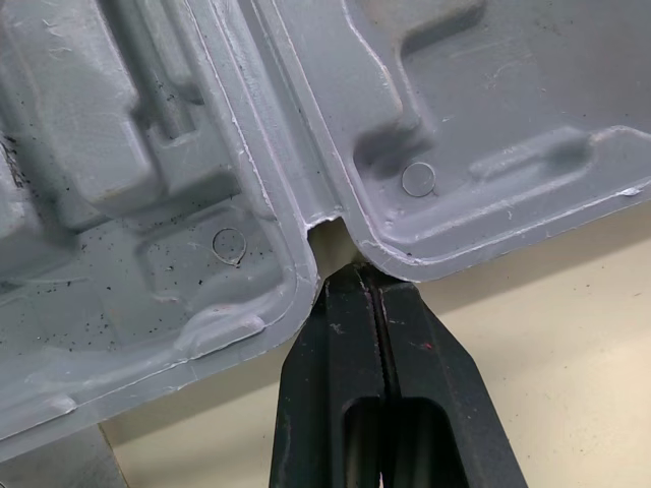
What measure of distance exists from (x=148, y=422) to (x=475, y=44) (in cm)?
12.1

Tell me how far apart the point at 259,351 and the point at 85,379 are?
40 mm

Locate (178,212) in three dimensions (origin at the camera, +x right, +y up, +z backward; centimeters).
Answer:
(-3.4, 0.7, -9.2)

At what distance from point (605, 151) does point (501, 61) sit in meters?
0.031

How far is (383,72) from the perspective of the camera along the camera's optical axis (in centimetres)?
8.5

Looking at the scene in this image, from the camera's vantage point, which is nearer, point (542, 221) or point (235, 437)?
point (542, 221)

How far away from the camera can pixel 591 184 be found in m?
0.079

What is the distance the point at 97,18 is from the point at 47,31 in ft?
0.035

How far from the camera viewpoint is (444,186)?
92mm

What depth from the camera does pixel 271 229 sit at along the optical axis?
8.0cm

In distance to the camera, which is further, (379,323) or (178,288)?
(178,288)

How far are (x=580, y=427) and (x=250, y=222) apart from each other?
98 millimetres

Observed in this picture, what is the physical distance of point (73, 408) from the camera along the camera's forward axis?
0.081 m

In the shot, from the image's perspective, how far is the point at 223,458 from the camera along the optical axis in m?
0.099

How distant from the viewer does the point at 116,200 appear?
86 millimetres

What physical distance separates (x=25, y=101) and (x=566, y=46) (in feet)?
0.404

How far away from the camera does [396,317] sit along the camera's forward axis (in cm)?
7.2

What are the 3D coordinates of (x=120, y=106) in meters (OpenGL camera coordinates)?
(-0.043, 0.029, -0.083)

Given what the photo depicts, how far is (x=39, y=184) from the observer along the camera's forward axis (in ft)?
0.287

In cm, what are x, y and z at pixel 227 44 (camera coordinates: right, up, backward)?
(-2.0, 4.0, -7.9)
